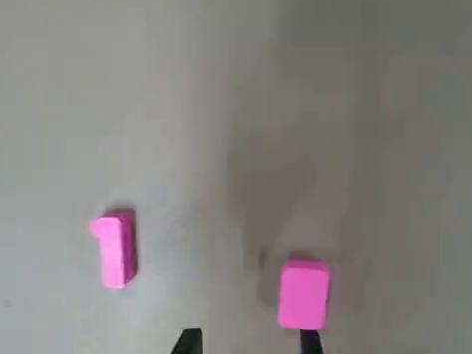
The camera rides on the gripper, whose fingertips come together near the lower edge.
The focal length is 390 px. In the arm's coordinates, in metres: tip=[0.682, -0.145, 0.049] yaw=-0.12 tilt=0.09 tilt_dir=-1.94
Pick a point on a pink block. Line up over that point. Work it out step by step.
Pink block: pixel (305, 294)
Going straight down, the gripper lands at: (260, 298)
Error right in the picture ≈ 0.023 m
Error up in the picture ≈ 0.008 m
Picture right, in the arm's axes = (cos(yaw), sin(yaw)) = (cos(-0.12), sin(-0.12)) = (0.993, -0.120)
Picture up, in the arm's axes = (-sin(yaw), cos(yaw)) = (0.120, 0.993)
Move = error right × picture right + error up × picture up = 0.023 × (0.993, -0.120) + 0.008 × (0.120, 0.993) = (0.024, 0.005) m
Goal = tip + move = (0.682, -0.145) + (0.024, 0.005) = (0.706, -0.140) m
Length of the move = √(0.024² + 0.005²) = 0.025 m
Lined up already (within 0.02 m)? 0.025 ≥ 0.02, so no
